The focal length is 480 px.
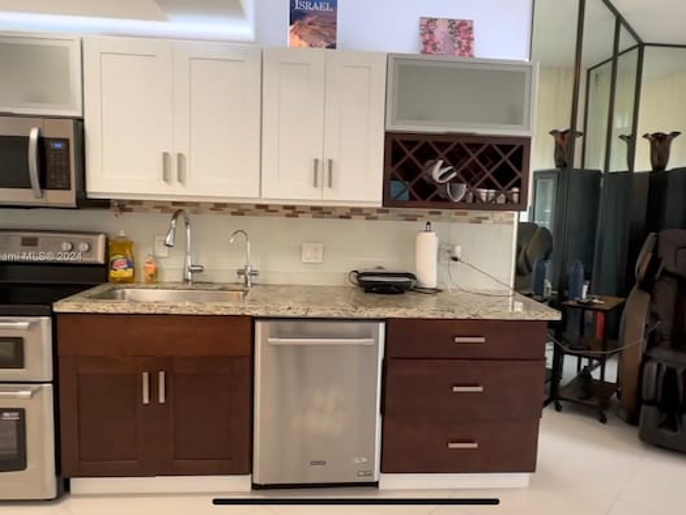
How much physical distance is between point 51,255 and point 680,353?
357 cm

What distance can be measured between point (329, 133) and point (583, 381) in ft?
8.39

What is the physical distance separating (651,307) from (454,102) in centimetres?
186

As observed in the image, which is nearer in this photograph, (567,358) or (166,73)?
(166,73)

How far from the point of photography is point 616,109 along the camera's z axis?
4.25 m

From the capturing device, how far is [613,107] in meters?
4.12

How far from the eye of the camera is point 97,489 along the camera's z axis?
212cm

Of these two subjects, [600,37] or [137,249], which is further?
[600,37]

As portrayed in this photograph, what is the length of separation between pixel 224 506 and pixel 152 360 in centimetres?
71

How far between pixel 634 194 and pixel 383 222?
9.21 feet

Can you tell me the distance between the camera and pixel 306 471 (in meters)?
2.14

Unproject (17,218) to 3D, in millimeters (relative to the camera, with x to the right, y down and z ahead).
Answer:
(-1720, -204, 2516)

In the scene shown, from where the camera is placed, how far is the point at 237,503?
2.11m

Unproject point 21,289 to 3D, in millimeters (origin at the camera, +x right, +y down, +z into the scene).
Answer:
(-1559, 155, 2308)

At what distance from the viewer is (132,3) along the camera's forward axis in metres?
2.19

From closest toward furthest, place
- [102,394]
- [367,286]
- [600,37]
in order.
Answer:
[102,394] < [367,286] < [600,37]

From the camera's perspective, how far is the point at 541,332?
218 centimetres

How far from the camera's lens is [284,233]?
105 inches

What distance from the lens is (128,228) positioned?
2.58m

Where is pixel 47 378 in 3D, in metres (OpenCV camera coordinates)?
(-1.22, 0.50, 1.98)

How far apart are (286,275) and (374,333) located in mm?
760

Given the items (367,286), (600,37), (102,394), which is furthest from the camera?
(600,37)
